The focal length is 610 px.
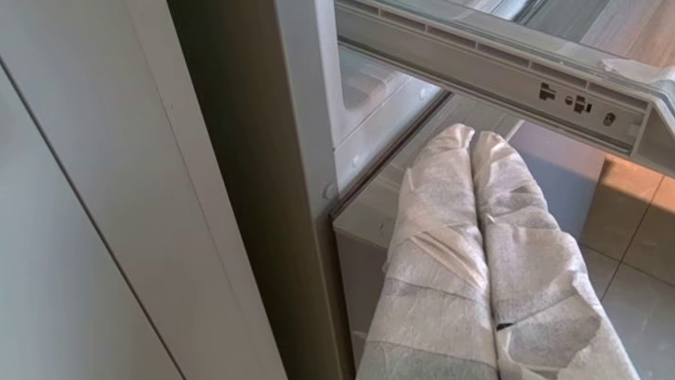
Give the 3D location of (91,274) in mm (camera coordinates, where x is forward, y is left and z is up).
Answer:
(288, 107, -37)

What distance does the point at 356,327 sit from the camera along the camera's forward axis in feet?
1.56

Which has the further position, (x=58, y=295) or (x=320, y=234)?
(x=320, y=234)

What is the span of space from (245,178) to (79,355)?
0.428 ft

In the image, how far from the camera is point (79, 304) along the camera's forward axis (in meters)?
0.29

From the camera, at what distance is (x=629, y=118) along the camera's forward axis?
0.29 m

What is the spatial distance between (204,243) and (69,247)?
84mm

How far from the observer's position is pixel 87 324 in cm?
30.0

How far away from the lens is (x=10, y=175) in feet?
0.78

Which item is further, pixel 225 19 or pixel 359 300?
pixel 359 300

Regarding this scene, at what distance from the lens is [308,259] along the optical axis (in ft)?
1.38

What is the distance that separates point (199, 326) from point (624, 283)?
1.16m

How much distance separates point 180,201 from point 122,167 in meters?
0.04

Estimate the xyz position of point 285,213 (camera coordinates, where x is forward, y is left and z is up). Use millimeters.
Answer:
(392, 31, -14)

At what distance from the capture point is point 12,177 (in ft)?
0.78

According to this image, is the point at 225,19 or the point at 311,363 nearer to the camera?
the point at 225,19

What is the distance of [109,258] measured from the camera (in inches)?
11.52

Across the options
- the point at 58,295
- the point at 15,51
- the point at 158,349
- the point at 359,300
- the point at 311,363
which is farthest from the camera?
the point at 311,363

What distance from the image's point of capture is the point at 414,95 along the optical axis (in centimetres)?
44.5

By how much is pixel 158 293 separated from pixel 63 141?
0.11 metres

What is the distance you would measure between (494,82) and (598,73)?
0.06m

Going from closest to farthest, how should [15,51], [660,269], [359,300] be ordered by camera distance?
[15,51], [359,300], [660,269]

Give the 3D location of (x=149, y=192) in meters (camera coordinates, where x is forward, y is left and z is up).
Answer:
(0.296, 0.085, -0.001)
